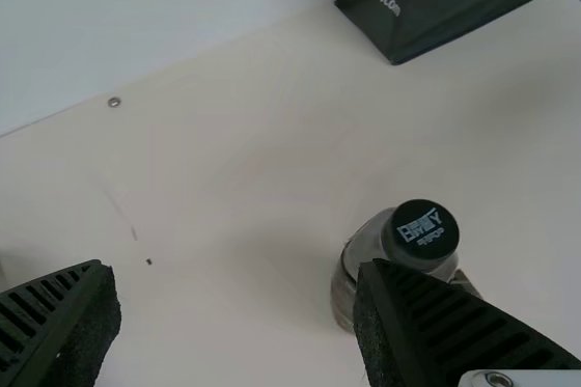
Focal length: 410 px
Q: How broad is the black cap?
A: 4.0 cm.
